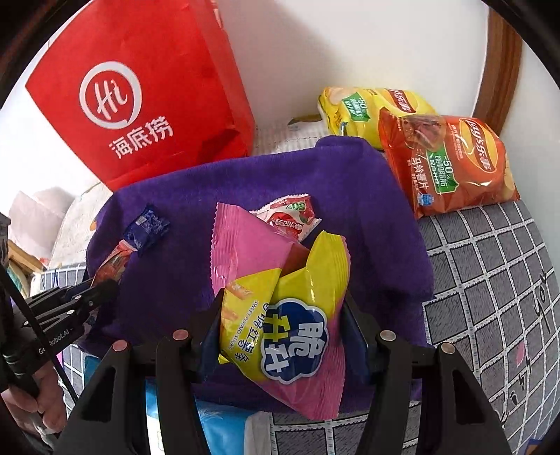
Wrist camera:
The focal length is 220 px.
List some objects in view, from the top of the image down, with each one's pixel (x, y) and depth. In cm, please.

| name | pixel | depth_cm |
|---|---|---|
| yellow potato chip bag | [354, 111] | 19.7 |
| purple towel | [357, 196] | 17.4 |
| small red white snack packet | [294, 215] | 17.2 |
| dark blue snack wrapper | [146, 229] | 19.6 |
| red snack packet | [113, 267] | 15.7 |

